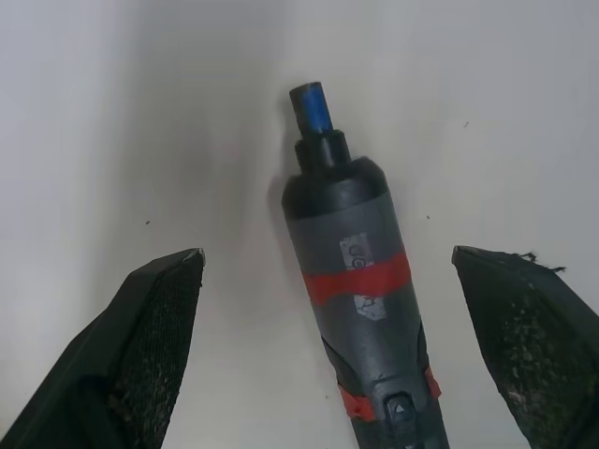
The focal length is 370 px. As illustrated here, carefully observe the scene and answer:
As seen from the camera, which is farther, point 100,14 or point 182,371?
point 100,14

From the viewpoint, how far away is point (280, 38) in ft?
0.382

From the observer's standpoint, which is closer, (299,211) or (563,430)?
(563,430)

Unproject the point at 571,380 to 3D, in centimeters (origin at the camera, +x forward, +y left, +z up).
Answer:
(6.1, -4.5, -2.6)

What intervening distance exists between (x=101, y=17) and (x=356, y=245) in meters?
0.104

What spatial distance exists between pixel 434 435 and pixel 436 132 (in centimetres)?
10.3

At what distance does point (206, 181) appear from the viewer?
0.410ft

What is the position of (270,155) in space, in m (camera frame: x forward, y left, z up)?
(0.125, 0.010, 0.024)

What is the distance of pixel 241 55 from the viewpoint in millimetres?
117

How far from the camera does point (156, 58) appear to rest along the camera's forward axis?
0.116 meters

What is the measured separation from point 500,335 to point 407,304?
0.135ft

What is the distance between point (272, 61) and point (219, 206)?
0.166 ft

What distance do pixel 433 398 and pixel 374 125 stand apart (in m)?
0.095

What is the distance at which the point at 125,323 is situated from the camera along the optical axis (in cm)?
6.3

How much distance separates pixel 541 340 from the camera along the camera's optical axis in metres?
0.068

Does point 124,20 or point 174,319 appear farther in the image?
point 124,20

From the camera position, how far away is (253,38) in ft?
0.381

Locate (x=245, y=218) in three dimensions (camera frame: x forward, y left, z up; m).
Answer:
(0.128, 0.018, 0.003)

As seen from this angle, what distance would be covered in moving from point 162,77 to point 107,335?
87mm

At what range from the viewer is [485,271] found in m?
0.085

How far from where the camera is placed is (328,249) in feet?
0.375
